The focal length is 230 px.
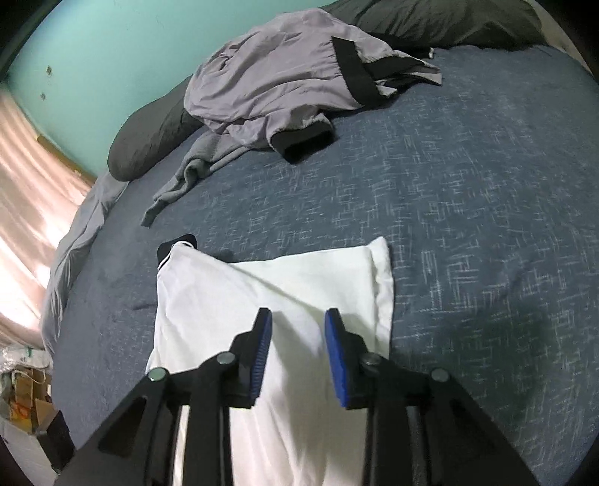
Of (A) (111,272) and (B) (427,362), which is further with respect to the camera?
(A) (111,272)

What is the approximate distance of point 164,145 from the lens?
618mm

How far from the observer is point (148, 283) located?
28.5 centimetres

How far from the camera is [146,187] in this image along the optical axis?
592 mm

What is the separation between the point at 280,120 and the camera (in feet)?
0.794

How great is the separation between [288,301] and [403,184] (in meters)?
0.139

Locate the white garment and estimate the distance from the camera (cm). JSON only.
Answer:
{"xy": [276, 299], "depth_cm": 14.2}

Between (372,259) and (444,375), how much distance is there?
9.3cm

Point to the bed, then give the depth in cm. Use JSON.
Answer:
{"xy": [468, 209], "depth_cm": 13.8}

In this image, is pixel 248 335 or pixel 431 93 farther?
pixel 431 93

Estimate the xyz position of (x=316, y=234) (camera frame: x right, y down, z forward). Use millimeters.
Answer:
(14, -20, 196)

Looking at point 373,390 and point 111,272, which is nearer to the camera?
point 373,390

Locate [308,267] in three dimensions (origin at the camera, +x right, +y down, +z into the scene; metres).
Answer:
(0.006, 0.007, 0.159)

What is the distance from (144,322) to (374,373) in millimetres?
295

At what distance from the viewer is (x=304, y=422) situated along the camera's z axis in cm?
10.5

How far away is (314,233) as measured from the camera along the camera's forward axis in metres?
0.198

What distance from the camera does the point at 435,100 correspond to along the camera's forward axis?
0.703ft

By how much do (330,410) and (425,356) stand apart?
0.207 ft

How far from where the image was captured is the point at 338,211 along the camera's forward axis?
199mm
